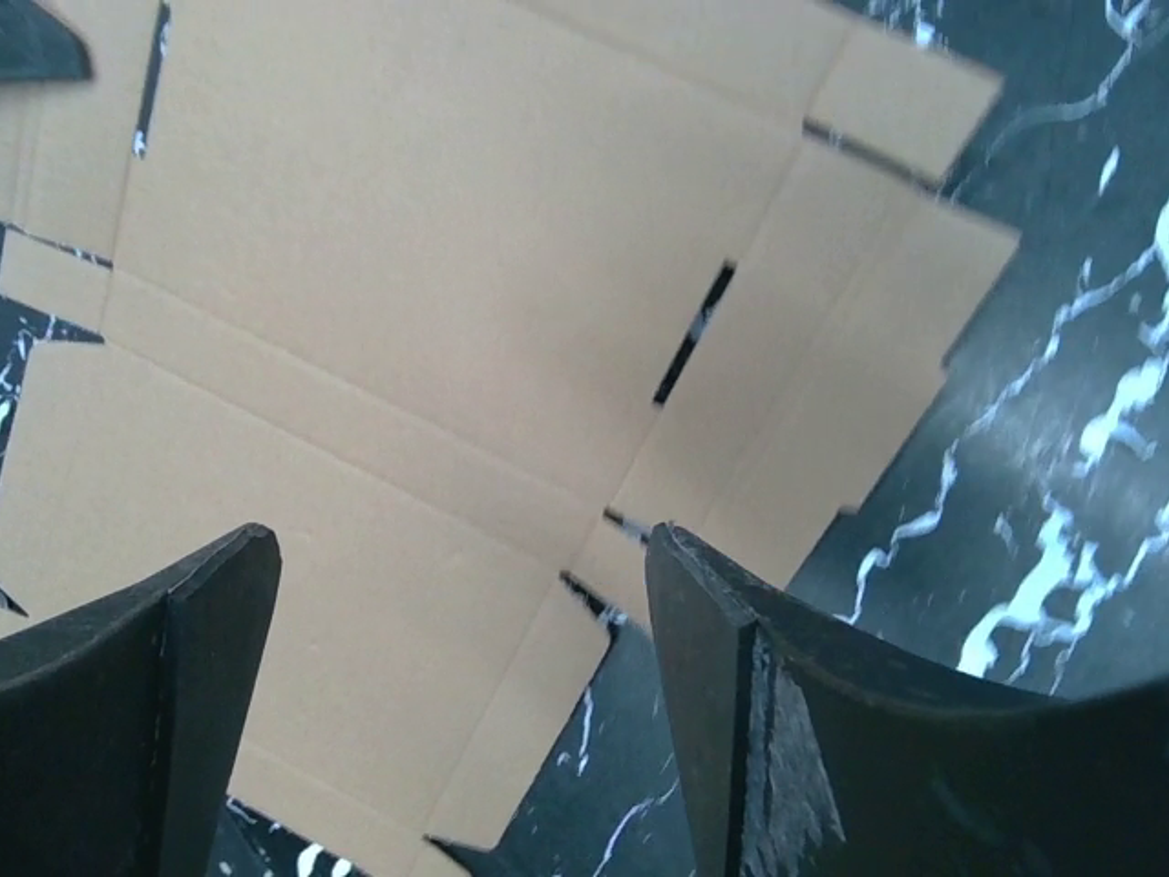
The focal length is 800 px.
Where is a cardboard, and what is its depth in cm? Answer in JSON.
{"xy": [446, 192], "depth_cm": 25.0}
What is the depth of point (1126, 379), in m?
0.217
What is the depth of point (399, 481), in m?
0.286
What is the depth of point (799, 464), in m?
0.249
